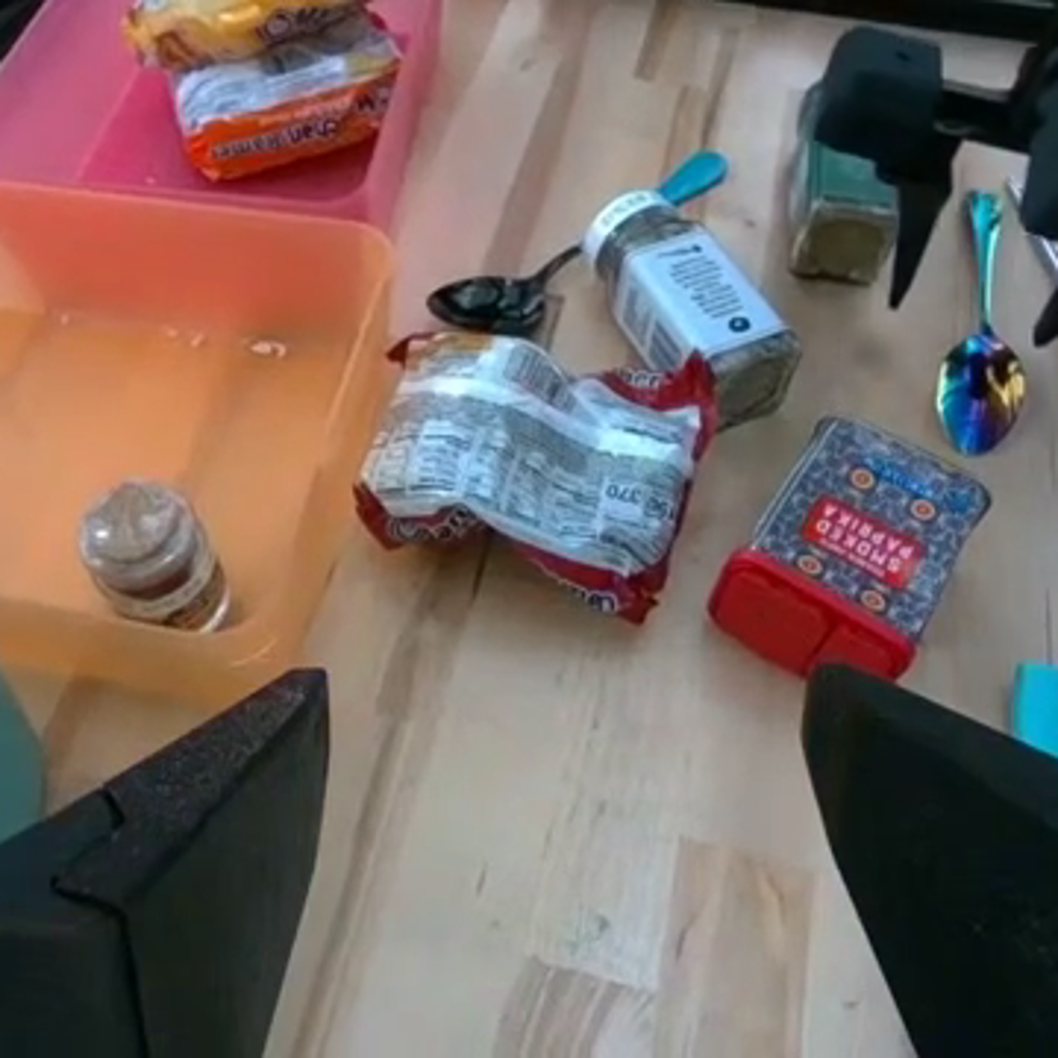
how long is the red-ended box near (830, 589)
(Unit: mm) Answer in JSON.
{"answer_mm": 91}
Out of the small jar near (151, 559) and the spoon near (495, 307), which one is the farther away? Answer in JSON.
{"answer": "spoon"}
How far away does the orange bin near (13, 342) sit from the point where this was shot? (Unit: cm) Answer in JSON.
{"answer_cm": 43.1}
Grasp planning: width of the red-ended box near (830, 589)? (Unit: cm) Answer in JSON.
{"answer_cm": 6.2}
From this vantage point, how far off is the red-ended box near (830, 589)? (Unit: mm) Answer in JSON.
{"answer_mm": 308}
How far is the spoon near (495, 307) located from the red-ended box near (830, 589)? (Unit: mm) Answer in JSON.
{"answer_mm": 198}
